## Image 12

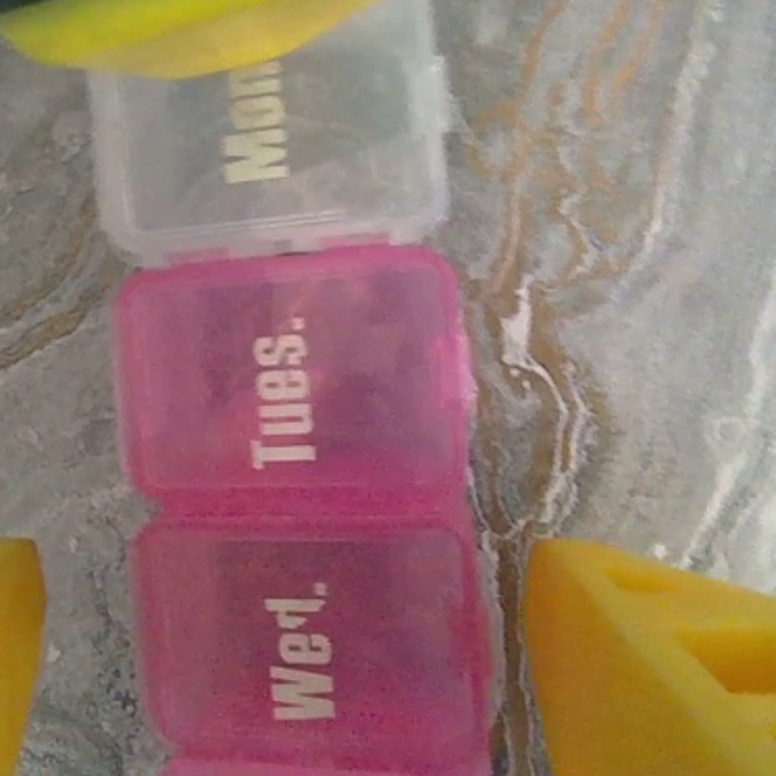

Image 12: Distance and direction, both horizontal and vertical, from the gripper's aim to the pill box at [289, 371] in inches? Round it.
0 inches to the right / 1 inch up.

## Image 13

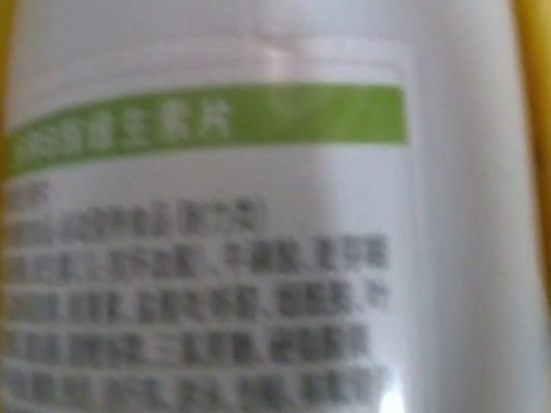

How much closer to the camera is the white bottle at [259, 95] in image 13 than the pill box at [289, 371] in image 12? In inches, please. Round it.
2 inches.

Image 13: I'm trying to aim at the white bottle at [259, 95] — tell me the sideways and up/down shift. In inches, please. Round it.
0 inches to the left / 2 inches up.

